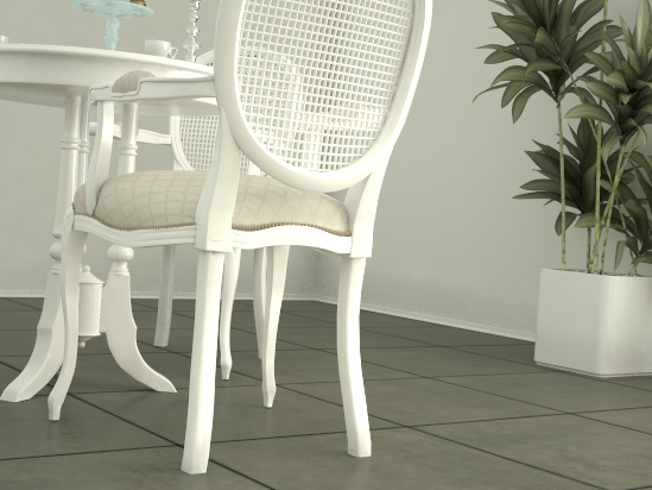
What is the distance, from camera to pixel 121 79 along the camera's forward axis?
207cm

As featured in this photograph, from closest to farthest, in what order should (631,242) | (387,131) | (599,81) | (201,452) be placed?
(201,452), (387,131), (599,81), (631,242)

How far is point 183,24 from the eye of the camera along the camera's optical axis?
5402 mm

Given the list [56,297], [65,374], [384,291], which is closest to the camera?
[65,374]

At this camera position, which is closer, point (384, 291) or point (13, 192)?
point (13, 192)

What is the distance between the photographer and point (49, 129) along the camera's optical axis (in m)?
5.02

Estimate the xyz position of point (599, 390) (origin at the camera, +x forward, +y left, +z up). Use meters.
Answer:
(3.33, -0.87, -0.46)

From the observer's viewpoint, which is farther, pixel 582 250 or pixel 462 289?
pixel 462 289

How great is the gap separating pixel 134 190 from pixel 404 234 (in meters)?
3.37

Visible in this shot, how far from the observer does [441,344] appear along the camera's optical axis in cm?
428

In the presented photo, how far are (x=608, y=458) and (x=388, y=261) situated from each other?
126 inches

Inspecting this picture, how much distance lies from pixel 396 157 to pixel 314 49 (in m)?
3.51

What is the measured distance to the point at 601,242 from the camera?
437cm

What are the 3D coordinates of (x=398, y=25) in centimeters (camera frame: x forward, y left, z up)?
(210, -15, 44)

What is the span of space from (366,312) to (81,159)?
2896 mm

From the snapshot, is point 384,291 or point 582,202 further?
point 384,291

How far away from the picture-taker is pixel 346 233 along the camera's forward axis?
2.15 meters

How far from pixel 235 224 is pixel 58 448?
565 millimetres

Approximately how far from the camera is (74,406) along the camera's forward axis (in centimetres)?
250

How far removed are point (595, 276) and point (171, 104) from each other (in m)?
1.73

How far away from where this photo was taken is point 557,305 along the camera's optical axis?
3782 millimetres

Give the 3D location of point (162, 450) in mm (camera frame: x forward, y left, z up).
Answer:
(2117, 330, -412)

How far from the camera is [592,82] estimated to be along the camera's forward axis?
347 cm
